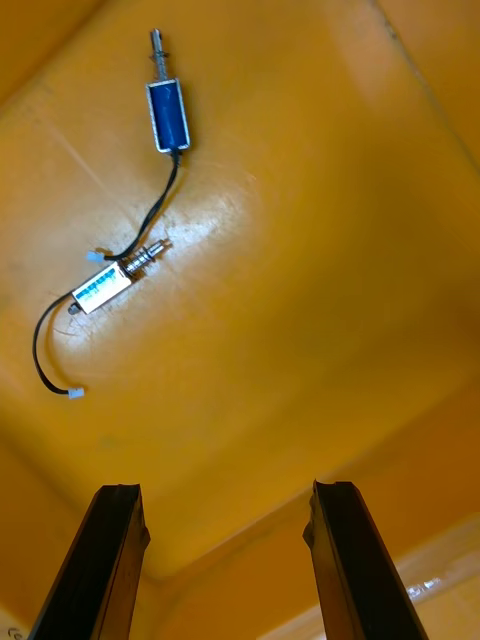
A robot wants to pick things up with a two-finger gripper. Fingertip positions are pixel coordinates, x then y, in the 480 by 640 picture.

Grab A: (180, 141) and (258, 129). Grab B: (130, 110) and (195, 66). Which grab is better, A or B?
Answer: B

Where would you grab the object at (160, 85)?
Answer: [[131, 118], [209, 105]]

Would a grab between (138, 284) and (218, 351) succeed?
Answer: No

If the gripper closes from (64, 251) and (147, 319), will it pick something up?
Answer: Yes

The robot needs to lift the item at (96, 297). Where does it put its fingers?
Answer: [[87, 253], [131, 309]]

